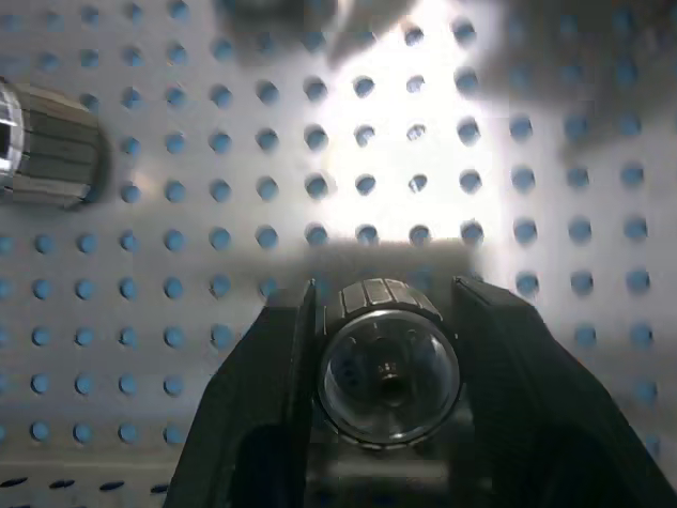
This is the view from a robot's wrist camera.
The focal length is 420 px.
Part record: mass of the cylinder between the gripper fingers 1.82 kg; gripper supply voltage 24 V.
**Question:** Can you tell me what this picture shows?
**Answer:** A black two-fingered gripper is around a ridged metal cylindrical part above a shiny metal sheet full of round holes, with another ridged cylinder at the left edge.

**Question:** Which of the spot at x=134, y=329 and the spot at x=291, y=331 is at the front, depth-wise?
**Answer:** The spot at x=291, y=331.

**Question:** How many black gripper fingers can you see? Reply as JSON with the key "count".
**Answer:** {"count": 2}

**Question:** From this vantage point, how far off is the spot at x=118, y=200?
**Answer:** ~0.138 meters.

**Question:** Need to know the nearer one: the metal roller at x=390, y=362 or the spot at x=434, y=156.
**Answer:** The metal roller at x=390, y=362.

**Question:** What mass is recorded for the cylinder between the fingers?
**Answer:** 1.82 kg

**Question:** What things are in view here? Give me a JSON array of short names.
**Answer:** ["perforated metal sheet", "ridged metal cylinder between the gripper fingers", "ridged metal cylinder at the left edge", "black gripper fingers"]

